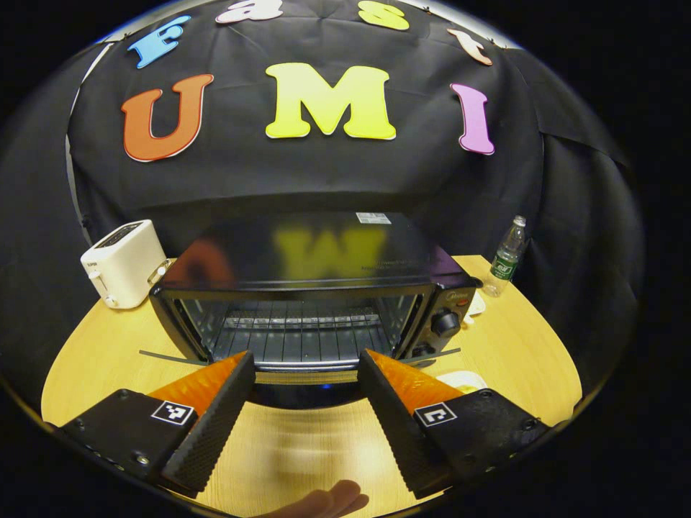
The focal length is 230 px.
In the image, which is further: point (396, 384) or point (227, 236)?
point (227, 236)

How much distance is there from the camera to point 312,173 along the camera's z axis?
0.503 meters

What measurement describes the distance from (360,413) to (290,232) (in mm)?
274

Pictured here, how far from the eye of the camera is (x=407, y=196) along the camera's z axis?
0.575 meters

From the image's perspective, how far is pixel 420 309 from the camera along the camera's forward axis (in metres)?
0.210

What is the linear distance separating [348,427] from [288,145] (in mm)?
606

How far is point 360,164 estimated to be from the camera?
0.516 m

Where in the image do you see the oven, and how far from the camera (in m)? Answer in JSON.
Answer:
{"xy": [314, 288], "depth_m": 0.176}

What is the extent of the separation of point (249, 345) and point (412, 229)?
27.7cm

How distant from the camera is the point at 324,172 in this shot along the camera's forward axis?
19.99 inches

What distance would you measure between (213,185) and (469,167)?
0.704m

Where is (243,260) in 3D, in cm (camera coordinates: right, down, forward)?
(-9.6, 0.2, 20.2)

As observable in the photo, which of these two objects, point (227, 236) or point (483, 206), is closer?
point (227, 236)

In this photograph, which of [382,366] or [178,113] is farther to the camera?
[178,113]

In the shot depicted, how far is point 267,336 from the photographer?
0.286 metres

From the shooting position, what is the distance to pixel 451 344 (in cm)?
33.8

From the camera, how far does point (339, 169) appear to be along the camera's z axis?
0.511 meters

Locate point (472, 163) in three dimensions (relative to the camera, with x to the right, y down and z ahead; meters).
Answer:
(0.392, -0.319, 0.559)
